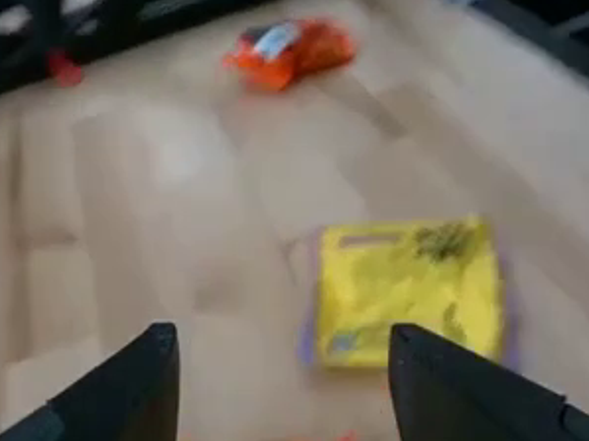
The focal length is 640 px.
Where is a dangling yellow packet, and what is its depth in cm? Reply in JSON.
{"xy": [408, 272], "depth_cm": 25.5}
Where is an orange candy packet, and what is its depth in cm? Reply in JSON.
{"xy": [286, 52], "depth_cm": 39.0}
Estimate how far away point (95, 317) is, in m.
0.290
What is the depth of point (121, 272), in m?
0.309
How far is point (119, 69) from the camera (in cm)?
47.3
